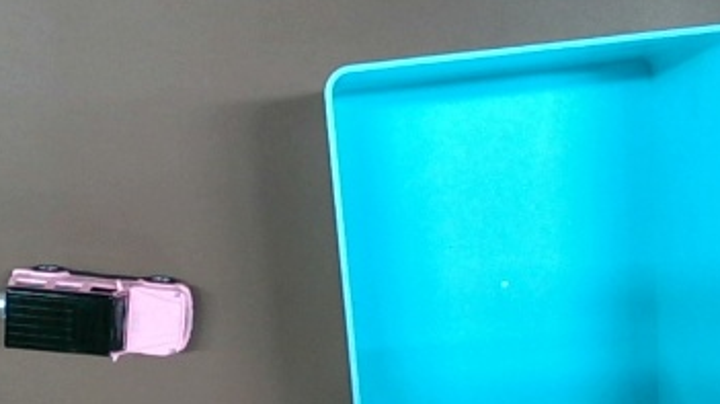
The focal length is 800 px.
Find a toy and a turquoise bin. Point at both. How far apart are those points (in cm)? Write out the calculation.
Toy: at (56, 308), depth ≈ 51.7 cm
Turquoise bin: at (548, 202), depth ≈ 54.7 cm
Offset in the image plane ≈ 34.0 cm
Depth offset = 54.7 - 51.7 = 3.0 cm
Straight-line distance = sqrt(offset in the image plane^2 + depth offset^2) = sqrt(34.0^2 + 3.0^2) = 34.1 cm
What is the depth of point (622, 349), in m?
0.563
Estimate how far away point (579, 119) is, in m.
0.537
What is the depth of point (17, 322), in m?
0.523
